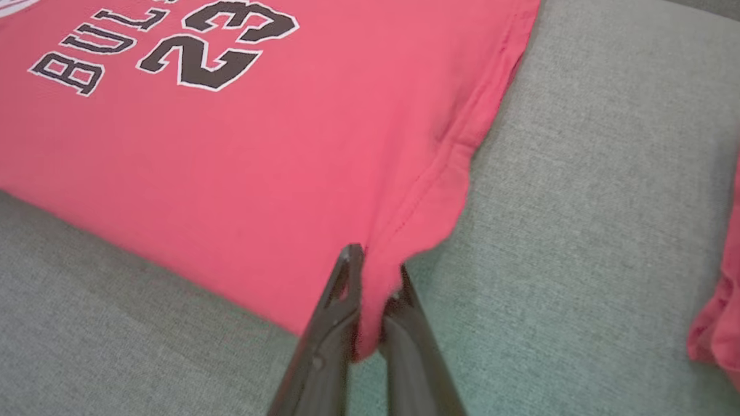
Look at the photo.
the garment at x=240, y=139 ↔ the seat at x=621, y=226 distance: 18.9 centimetres
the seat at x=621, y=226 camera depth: 16.3 centimetres
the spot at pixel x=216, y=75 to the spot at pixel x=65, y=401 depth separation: 6.0 centimetres
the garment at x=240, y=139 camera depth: 18.7 centimetres
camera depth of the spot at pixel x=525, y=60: 21.8 centimetres
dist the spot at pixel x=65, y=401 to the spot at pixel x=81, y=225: 8.3 centimetres
